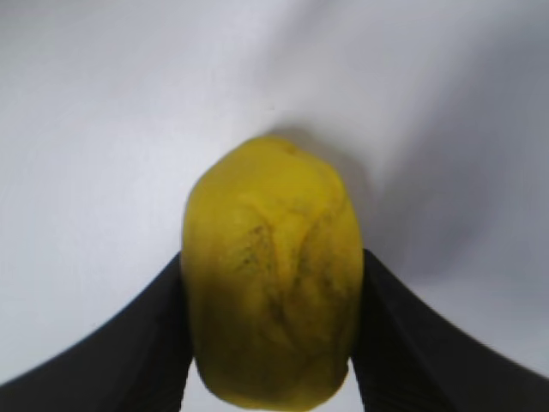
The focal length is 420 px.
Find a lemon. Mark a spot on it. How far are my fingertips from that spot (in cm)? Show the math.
Where the fingertips would meet: pixel (272, 278), depth ~ 12.1 cm
Lemon: pixel (271, 255), depth ~ 9.2 cm
Forward = object depth - fingertip depth = 9.2 - 12.1 = -2.9 cm
Right of the fingertips ~ 0.0 cm
Down from the fingertips ~ -1.1 cm
Distance = sqrt(forward**2 + right**2 + down**2) = sqrt((-2.9)**2 + 0.0**2 + (-1.1)**2) = 3.1 cm
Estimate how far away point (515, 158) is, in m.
0.123
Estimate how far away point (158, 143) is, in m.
0.137
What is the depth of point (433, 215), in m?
0.131
